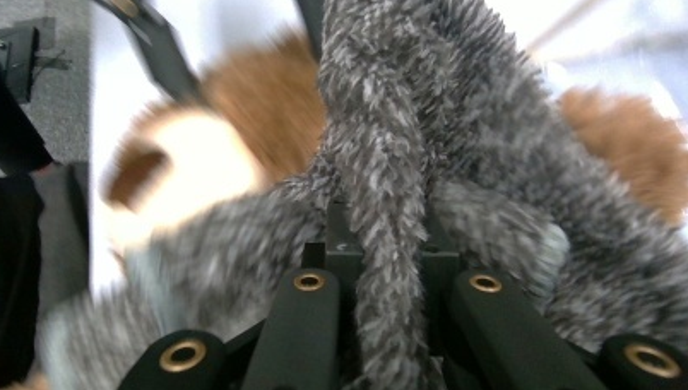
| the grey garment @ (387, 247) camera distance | 7.4 cm |
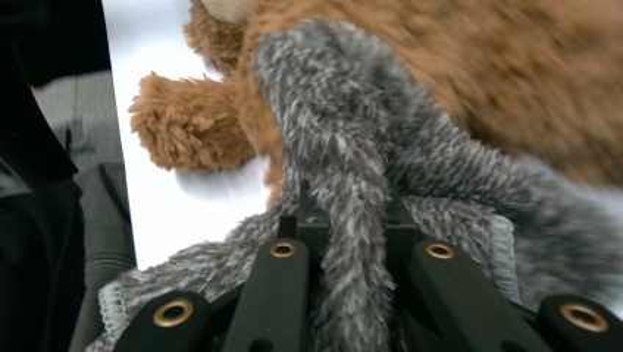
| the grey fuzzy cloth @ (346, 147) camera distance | 8.3 cm |
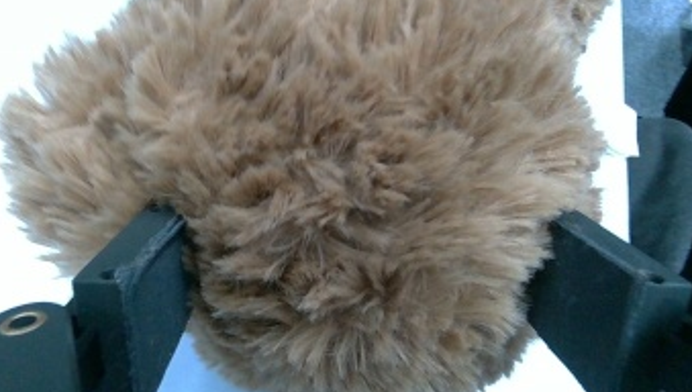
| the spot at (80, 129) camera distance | 8.8 cm |
